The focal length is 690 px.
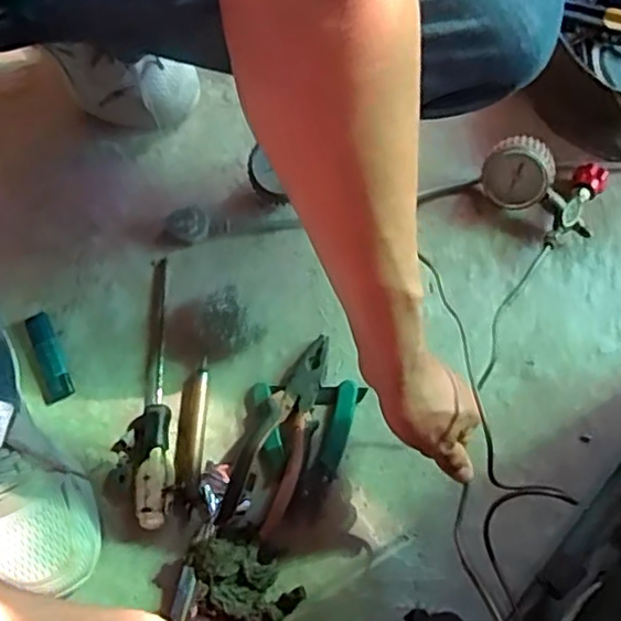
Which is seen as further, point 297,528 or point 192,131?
point 192,131

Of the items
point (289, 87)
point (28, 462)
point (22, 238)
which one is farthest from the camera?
point (22, 238)

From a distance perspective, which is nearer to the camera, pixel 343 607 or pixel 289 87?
pixel 289 87

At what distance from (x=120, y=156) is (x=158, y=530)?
0.384 meters

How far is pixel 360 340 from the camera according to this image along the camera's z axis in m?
0.475

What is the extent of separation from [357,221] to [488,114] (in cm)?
39.9

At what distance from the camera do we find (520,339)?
0.671 metres

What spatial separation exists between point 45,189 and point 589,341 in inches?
22.74

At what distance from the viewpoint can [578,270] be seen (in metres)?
0.697

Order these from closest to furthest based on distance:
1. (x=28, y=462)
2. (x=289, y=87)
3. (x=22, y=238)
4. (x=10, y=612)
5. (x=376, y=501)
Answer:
(x=10, y=612) → (x=289, y=87) → (x=28, y=462) → (x=376, y=501) → (x=22, y=238)

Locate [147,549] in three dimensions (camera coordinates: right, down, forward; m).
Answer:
(-0.143, 0.210, 0.586)

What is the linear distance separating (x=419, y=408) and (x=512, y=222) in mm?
306

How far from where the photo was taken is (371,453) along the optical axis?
619 millimetres

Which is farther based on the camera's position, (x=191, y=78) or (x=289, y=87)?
(x=191, y=78)

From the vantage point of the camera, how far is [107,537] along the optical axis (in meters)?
0.588

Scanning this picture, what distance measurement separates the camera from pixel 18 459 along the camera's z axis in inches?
21.15

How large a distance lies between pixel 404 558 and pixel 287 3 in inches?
17.81

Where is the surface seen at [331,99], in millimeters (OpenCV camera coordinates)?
(10, -107, 367)

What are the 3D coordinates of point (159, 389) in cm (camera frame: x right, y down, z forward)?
(-13.9, 7.4, 62.7)

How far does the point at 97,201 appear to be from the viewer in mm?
721

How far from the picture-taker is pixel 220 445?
2.041 feet

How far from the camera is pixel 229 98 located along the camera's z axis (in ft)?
2.488

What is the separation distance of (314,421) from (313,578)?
0.448 ft
